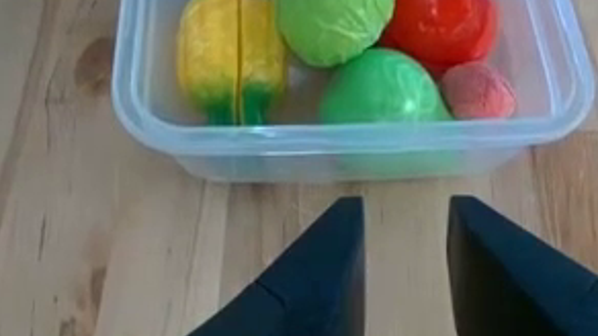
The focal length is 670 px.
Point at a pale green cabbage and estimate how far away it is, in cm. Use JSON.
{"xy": [338, 1], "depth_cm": 25.5}
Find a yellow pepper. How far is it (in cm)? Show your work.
Location: (230, 44)
Edges: (175, 55), (287, 55)
Apparent size = 287 - 175 = 112 px
Physical size ≈ 4.6 cm
Distance from the camera = focal length · physical size / apparent size = 670 · 4.6 / 112 = 27.5 cm
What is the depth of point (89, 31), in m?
0.319
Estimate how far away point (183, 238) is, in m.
0.270
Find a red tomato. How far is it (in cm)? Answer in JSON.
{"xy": [437, 11], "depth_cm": 28.6}
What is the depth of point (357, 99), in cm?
25.3
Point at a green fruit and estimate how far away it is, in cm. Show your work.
Location: (381, 91)
Edges: (325, 87), (436, 83)
Apparent size = √((436 - 325)² + (87 - 83)²) = 111 px
Physical size ≈ 4.4 cm
Distance from the camera = focal length · physical size / apparent size = 670 · 4.4 / 111 = 26.6 cm
